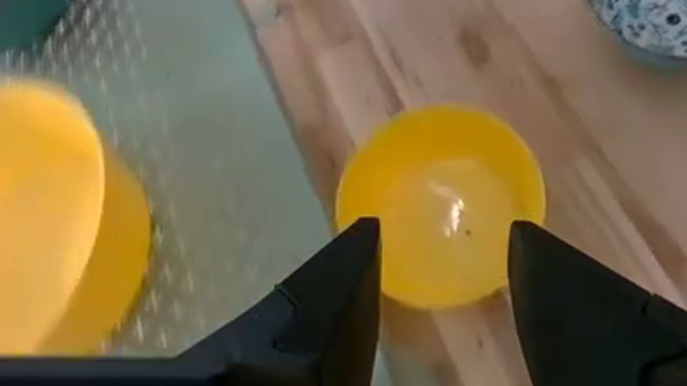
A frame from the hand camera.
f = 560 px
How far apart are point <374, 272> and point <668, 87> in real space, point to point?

Approximately 34.9cm

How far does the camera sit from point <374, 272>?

Approximately 8.8cm

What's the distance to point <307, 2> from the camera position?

Approximately 46.5cm

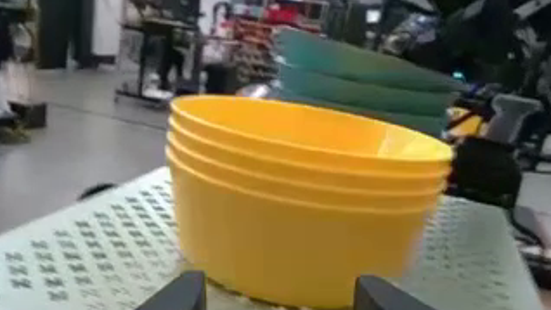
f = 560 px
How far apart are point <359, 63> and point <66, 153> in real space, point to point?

Approximately 386.7cm

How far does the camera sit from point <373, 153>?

Approximately 28.7cm

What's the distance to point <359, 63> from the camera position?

Approximately 32.8cm

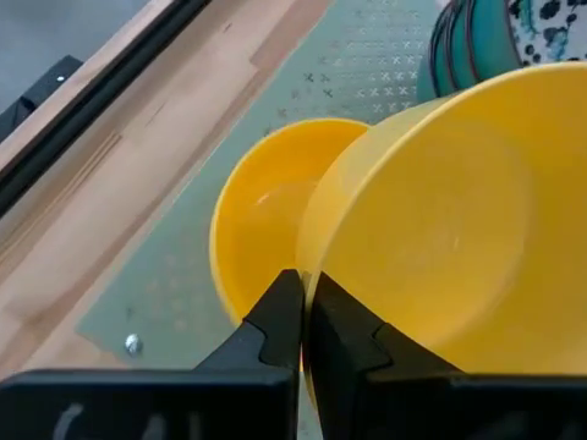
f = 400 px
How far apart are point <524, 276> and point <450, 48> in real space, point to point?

Approximately 12.6cm

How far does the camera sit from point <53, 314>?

Approximately 33.2cm

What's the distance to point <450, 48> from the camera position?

Approximately 21.3cm

